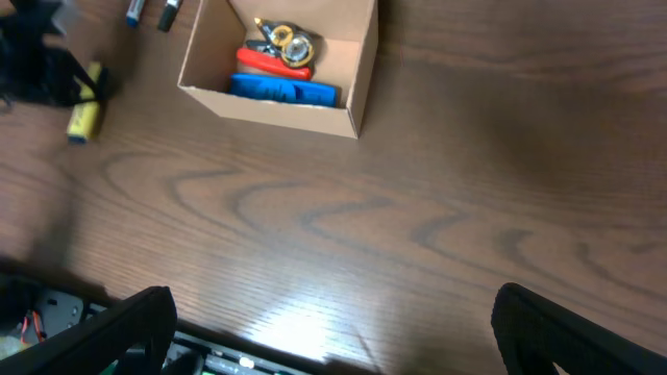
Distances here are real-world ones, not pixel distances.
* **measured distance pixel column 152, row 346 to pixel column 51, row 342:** 1.1 inches
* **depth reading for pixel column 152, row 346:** 3.4 inches
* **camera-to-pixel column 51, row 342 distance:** 2.5 inches
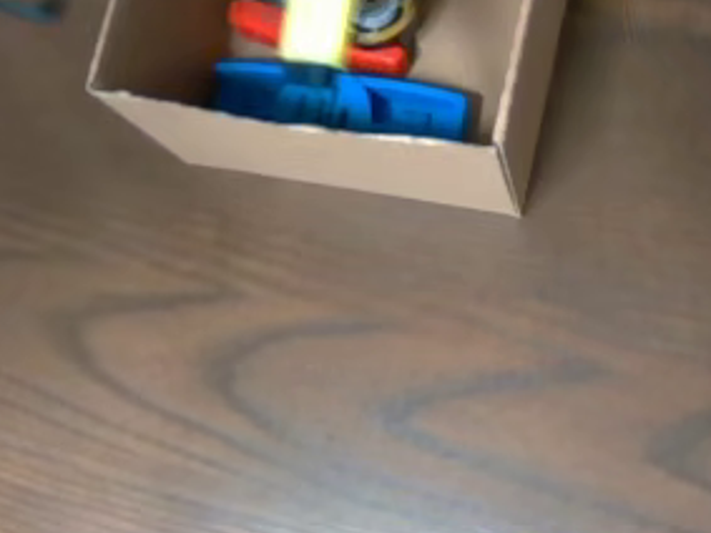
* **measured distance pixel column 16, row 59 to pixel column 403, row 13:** 9.7 inches
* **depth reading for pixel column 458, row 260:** 16.6 inches
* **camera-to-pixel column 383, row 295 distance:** 16.9 inches
